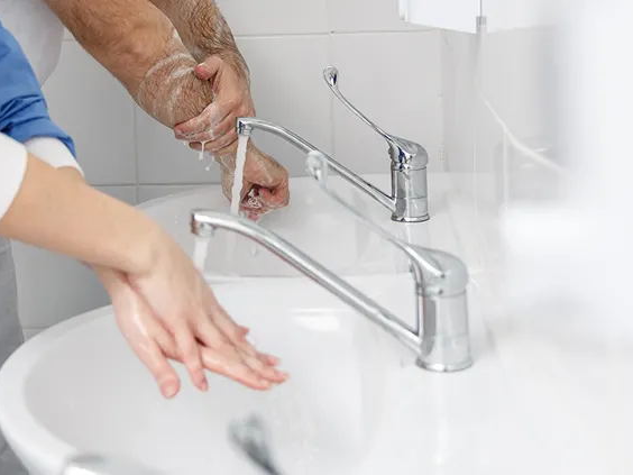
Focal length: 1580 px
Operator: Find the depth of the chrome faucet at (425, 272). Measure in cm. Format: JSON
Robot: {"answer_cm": 113.0}
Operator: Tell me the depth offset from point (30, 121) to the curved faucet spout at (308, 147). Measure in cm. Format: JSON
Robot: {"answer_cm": 21.5}
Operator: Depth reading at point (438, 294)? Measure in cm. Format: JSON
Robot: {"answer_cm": 113.2}
